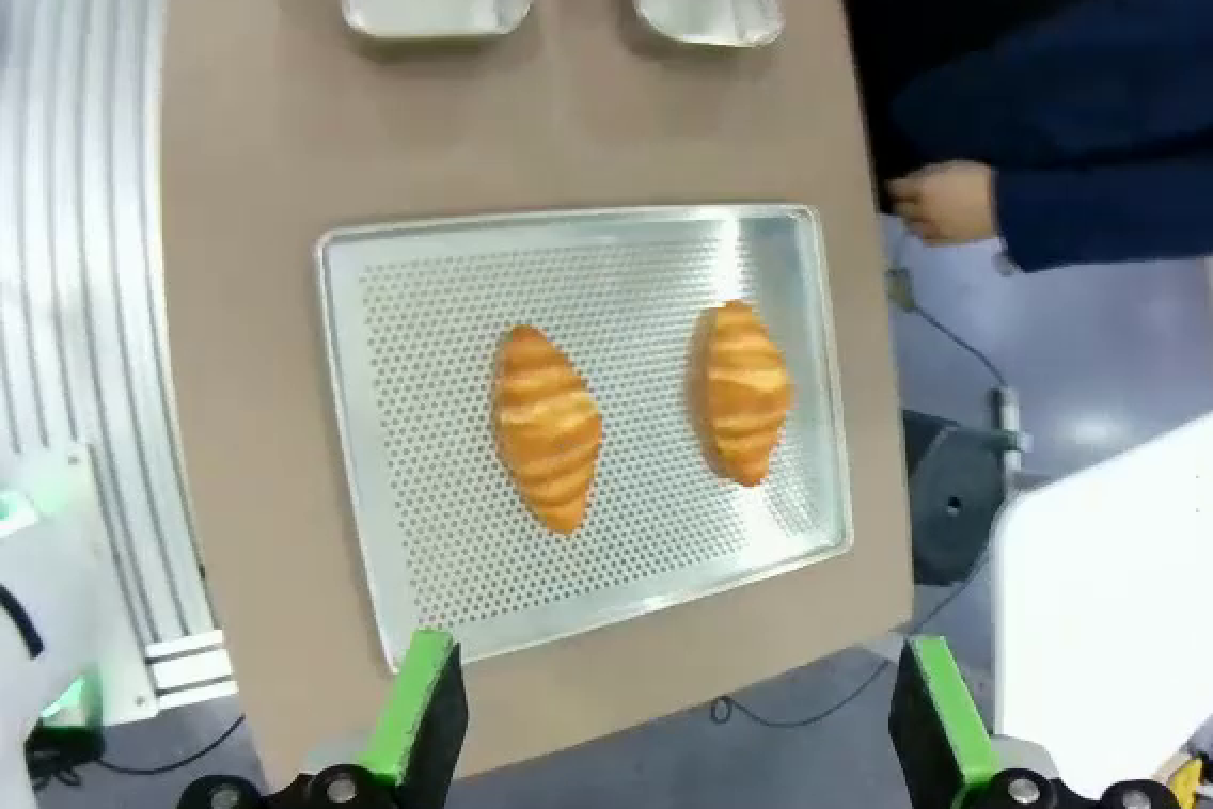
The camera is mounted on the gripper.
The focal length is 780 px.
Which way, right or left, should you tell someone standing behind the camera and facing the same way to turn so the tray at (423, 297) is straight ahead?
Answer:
Left
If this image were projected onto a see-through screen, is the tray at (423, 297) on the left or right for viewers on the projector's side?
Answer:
Left
